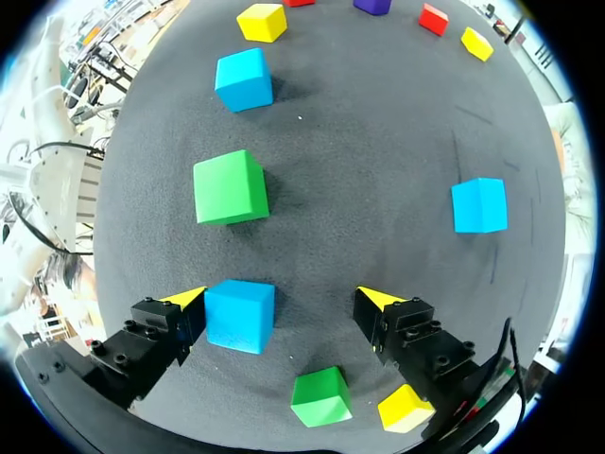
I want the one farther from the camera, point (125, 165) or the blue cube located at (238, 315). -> point (125, 165)
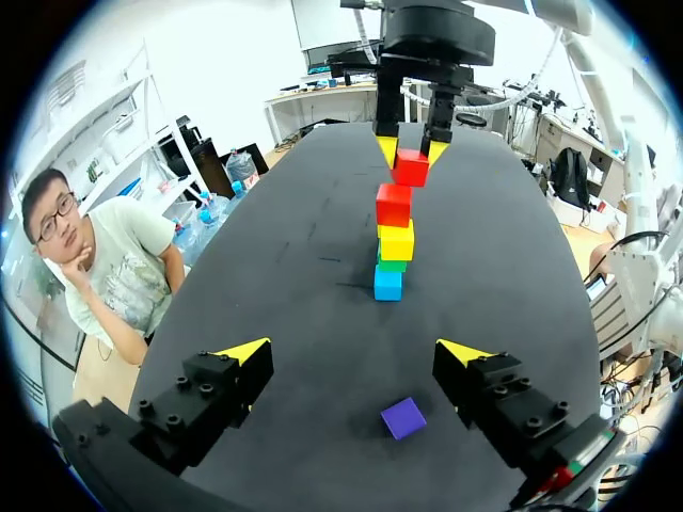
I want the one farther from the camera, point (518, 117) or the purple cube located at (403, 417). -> point (518, 117)
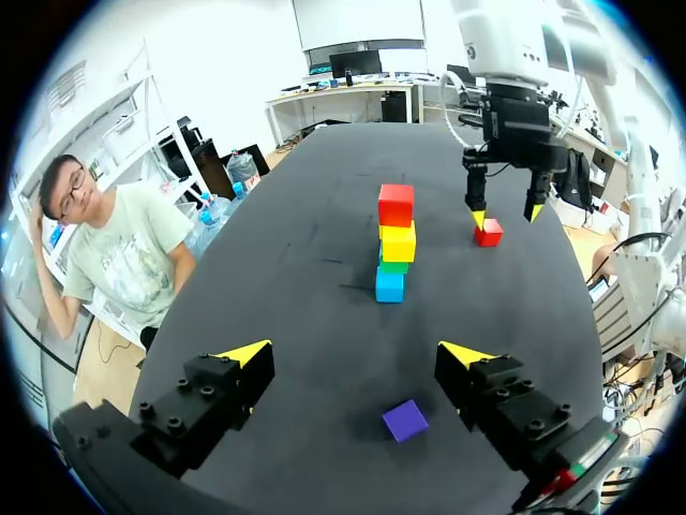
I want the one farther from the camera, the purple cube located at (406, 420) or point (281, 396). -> point (281, 396)
